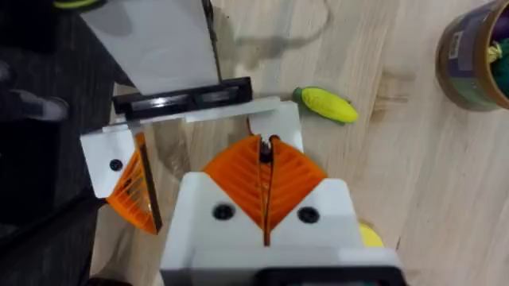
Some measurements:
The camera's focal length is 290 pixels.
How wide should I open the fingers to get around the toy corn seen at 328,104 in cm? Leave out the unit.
3.4
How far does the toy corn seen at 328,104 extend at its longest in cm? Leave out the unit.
9.4
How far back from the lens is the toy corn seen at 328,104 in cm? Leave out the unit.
38.0
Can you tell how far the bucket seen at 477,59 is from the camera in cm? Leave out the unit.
32.5
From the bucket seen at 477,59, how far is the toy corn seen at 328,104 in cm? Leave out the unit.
17.0
